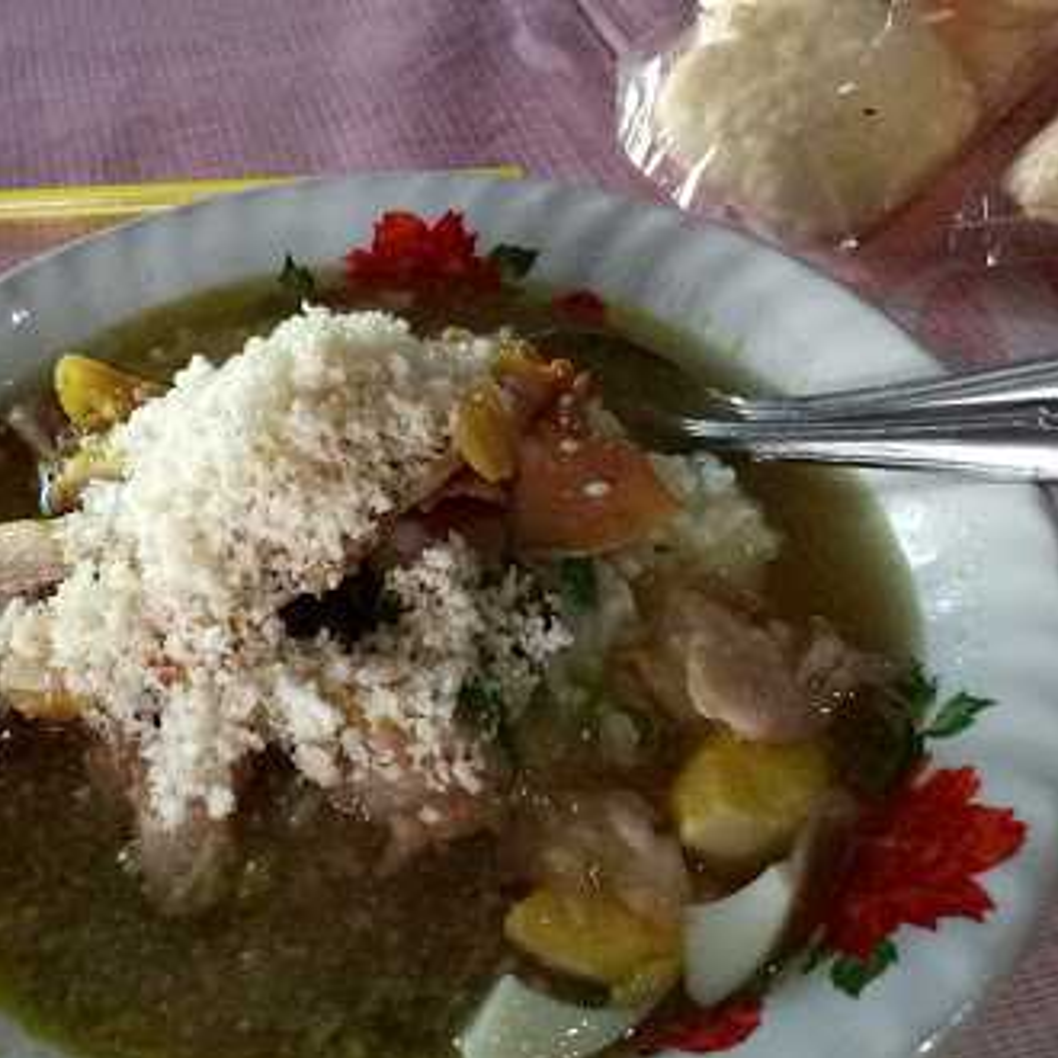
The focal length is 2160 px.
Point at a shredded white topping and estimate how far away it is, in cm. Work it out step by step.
Pixel: (261, 546)
Opposite edges: (126, 745), (492, 341)
Span in pixels = √((492 − 126)² + (745 − 341)²) = 545 px
Actual span ≈ 7.7 cm
Depth = focal length × actual span ÷ span in pixels = 2160 × 7.7 ÷ 545 = 30.5 cm
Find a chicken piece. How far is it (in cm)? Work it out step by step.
Pixel: (751, 671)
Opposite edges: (646, 662), (883, 674)
Span in pixels = √((883 − 646)² + (674 − 662)²) = 237 px
Actual span ≈ 3.4 cm
Depth = focal length × actual span ÷ span in pixels = 2160 × 3.4 ÷ 237 = 31.0 cm
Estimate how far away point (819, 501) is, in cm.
34.0
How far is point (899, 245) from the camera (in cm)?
40.4
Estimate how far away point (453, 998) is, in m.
0.287
